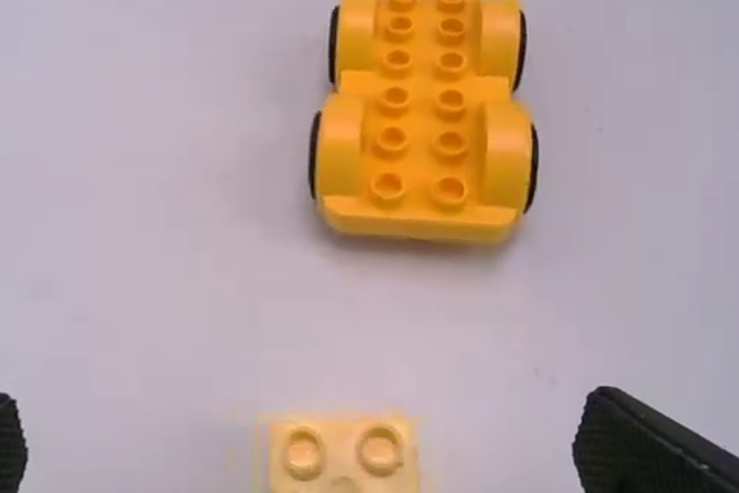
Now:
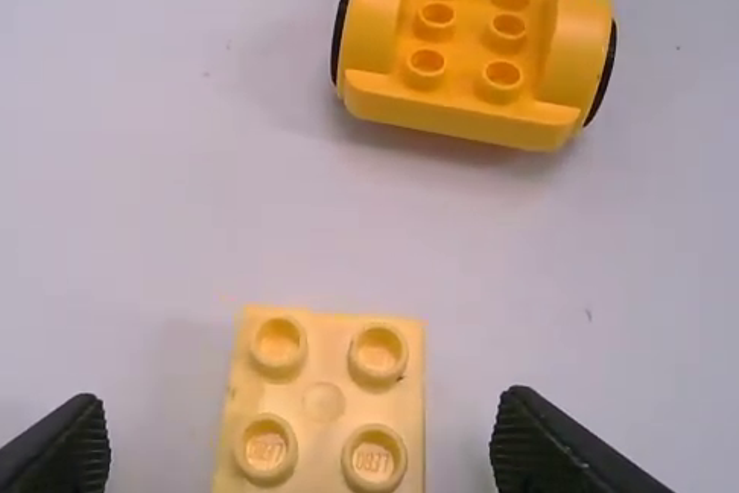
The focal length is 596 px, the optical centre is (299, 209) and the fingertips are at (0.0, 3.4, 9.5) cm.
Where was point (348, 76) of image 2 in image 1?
[327, 202]
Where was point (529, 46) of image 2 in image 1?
[470, 156]
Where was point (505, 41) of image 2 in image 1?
[449, 156]
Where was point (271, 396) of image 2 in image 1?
out of view
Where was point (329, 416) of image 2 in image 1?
out of view
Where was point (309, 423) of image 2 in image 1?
out of view
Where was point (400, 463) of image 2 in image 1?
out of view
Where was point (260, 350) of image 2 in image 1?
[289, 457]
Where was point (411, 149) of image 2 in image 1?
[384, 248]
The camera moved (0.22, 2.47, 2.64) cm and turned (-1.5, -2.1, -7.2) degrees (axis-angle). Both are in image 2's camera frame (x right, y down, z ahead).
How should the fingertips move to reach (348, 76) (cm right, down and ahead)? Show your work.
Match in image 1: (327, 202)
Lens distortion: small
Corrected for the turn = (327, 202) rotated by (1.5, 2.1, 7.2) degrees = (351, 191)
Parallax in y = 191 - 76 = 115 px
Pixels from centre = 191 - 209 = -18 px
Depth = (focal length * move down - pixels from centre * move ahead) / parallax = (596 * 2.47 - (-18) * 2.64) / 115 = (1472.12 - (-47.52)) / 115 = 1519.64 / 115 = 13.2 cm
Right of the camera = (x - centre x) * depth / focal length = (348 - 299) * 13.2 / 596 = 1.1 cm
Down from the camera = (y - centre y) * depth / focal length = (76 - 209) * 13.2 / 596 = -2.9 cm
From the fingertips = (right, down, depth) - fingertips = (1.1, -2.9, 13.2) - (0.0, 3.4, 9.5) = (1.1, -6.3, 3.7) cm
If I closed now, would that point be between the fingertips? no
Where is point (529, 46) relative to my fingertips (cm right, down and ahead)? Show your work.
Match in image 1: (470, 156)
Lens distortion: small
Corrected for the turn = (470, 156) rotated by (1.5, 2.1, 7.2) degrees = (501, 163)
Parallax in y = 163 - 46 = 117 px
Pixels from centre = 163 - 209 = -46 px
Depth = (focal length * move down - pixels from centre * move ahead) / parallax = (596 * 2.47 - (-46) * 2.64) / 117 = (1472.12 - (-121.44)) / 117 = 1593.56 / 117 = 13.6 cm
Right of the camera = (x - centre x) * depth / focal length = (529 - 299) * 13.6 / 596 = 5.2 cm
Down from the camera = (y - centre y) * depth / focal length = (46 - 209) * 13.6 / 596 = -3.7 cm
From the fingertips = (right, down, depth) - fingertips = (5.2, -3.7, 13.6) - (0.0, 3.4, 9.5) = (5.2, -7.1, 4.1) cm
If I closed now, would that point be between the fingertips? no
